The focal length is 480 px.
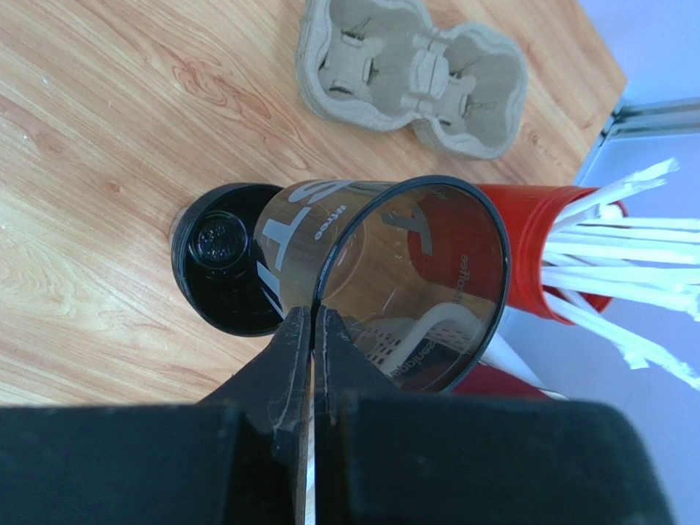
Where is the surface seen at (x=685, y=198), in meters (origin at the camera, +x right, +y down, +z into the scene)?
(0.372, -0.071, 0.554)

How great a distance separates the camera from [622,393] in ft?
1.619

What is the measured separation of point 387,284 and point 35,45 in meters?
0.280

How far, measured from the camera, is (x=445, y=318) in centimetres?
20.4

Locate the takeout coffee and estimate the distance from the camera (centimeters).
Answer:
(399,273), 22.7 centimeters

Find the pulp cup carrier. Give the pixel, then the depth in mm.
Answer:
(410, 64), 371 mm

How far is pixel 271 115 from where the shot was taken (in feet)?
1.258

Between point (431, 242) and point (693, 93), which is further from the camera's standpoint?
point (693, 93)

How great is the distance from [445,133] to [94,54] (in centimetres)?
27.1

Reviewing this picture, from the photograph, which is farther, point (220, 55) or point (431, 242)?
point (220, 55)

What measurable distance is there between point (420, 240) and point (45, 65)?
277 millimetres

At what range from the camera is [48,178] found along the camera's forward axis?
310 mm

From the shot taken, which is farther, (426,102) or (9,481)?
(426,102)

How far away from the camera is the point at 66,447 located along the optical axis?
0.031 meters

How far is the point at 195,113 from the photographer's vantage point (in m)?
0.352

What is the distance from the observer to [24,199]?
0.304 m

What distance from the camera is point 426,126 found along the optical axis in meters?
0.391

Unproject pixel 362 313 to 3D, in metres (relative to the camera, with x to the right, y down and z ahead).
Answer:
(0.006, 0.024, 0.225)

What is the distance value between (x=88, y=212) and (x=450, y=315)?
267 millimetres
